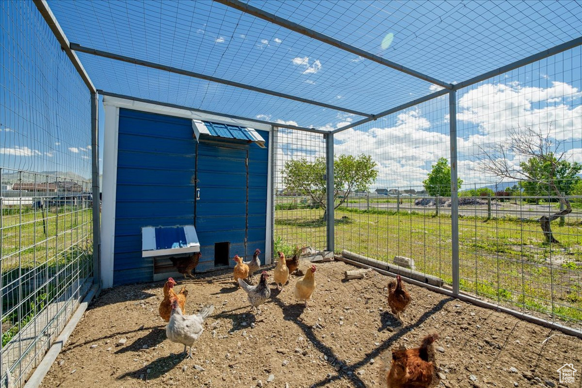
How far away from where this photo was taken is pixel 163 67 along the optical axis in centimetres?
351

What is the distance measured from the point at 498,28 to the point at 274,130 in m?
4.13

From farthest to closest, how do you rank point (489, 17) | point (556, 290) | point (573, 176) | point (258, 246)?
point (258, 246) → point (556, 290) → point (573, 176) → point (489, 17)

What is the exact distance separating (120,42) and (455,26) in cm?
372

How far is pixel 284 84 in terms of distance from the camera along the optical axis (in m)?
4.03

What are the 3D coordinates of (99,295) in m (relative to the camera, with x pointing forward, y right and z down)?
(4.00, -3.01, 1.60)

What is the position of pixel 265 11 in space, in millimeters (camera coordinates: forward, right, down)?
(2475, -251, -1779)

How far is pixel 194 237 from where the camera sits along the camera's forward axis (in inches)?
181

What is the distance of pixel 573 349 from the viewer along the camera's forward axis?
2.57 m

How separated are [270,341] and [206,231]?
2.88 metres

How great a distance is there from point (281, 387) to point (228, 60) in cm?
368

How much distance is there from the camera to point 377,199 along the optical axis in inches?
221

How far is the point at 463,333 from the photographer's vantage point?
2.97m

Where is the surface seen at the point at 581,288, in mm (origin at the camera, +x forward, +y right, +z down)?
(3613, 4126, 1347)

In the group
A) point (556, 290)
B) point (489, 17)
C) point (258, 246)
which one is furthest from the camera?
point (258, 246)

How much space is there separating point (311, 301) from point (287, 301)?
370 millimetres

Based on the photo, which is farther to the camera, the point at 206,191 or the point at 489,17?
the point at 206,191

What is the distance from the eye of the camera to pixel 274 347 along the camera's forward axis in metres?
2.78

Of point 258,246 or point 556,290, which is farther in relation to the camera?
point 258,246

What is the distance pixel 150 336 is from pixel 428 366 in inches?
113

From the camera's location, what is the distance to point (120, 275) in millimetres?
4457

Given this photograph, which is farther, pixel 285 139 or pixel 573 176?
pixel 285 139

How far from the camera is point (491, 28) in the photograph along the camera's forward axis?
102 inches
